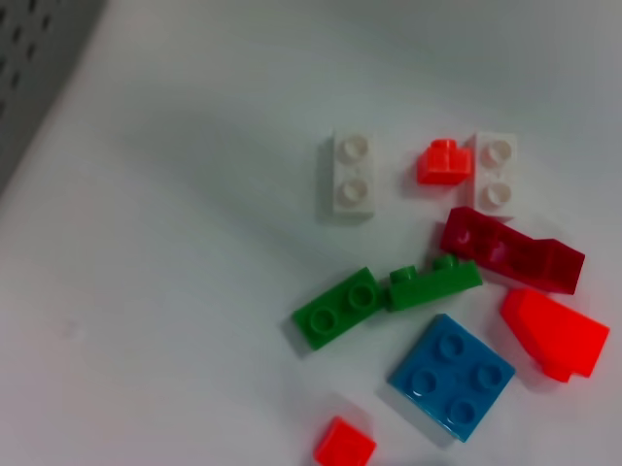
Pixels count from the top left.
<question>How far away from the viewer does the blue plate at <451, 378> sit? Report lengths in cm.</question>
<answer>The camera sees the blue plate at <451, 378> at a depth of 20.1cm.</answer>
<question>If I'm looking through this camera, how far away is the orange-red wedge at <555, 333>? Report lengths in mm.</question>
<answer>Along the camera's viewing axis, the orange-red wedge at <555, 333> is 201mm out.</answer>
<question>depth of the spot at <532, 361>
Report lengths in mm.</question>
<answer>In camera coordinates, the spot at <532, 361> has a depth of 212mm.</answer>
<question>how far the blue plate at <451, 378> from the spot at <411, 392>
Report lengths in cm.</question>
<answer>The distance from the blue plate at <451, 378> to the spot at <411, 392> is 1.4cm.</answer>
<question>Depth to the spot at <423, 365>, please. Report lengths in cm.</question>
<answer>The estimated depth of the spot at <423, 365> from the camera is 20.1cm.</answer>
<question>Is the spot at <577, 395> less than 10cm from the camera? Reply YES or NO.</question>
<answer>NO</answer>
